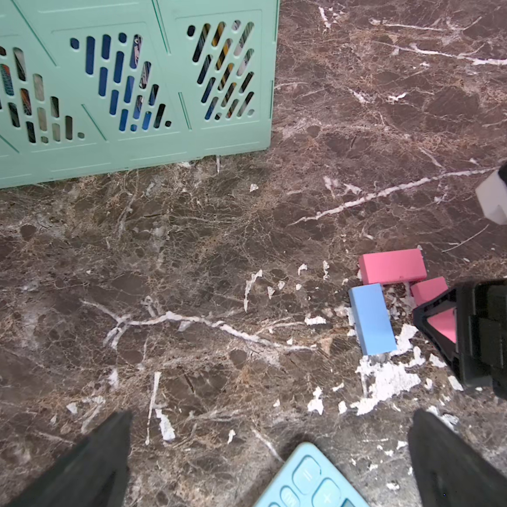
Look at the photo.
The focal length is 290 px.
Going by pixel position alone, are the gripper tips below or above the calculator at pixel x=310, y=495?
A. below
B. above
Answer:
B.
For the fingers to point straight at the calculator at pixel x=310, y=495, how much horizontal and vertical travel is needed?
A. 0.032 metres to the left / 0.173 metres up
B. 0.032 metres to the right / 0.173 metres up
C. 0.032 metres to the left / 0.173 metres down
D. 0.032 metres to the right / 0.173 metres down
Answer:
D.
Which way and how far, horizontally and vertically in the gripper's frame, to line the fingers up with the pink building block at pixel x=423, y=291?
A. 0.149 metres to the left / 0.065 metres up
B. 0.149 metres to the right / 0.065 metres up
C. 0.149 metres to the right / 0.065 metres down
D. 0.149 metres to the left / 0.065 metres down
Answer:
C.
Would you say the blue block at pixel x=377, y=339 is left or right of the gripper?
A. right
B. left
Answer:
A.
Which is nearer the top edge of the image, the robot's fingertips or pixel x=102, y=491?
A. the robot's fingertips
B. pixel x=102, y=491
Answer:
A.
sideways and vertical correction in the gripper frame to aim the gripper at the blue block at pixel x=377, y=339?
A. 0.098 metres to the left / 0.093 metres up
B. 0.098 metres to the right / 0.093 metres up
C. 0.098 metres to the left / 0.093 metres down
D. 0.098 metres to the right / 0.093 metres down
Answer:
D.
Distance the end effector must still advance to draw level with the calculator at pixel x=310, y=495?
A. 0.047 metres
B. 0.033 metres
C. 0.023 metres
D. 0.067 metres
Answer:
D.
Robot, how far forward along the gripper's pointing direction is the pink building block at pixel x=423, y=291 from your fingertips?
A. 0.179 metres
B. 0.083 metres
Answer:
A.
